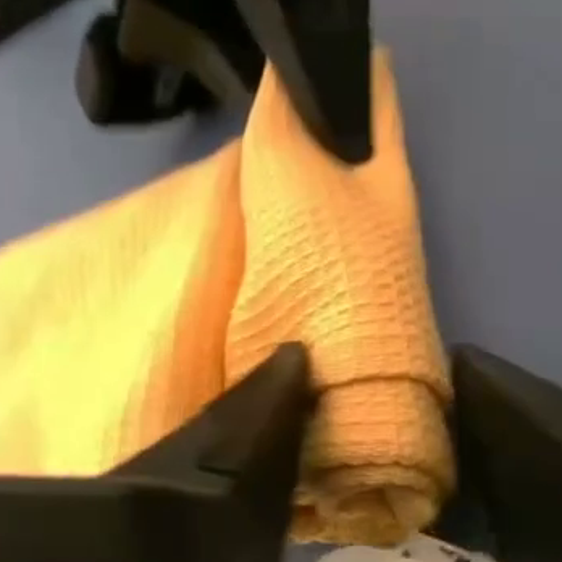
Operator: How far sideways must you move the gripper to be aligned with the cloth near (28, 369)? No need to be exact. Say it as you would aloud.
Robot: eleven centimetres left
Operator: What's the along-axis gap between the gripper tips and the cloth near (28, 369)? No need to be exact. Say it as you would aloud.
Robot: six centimetres
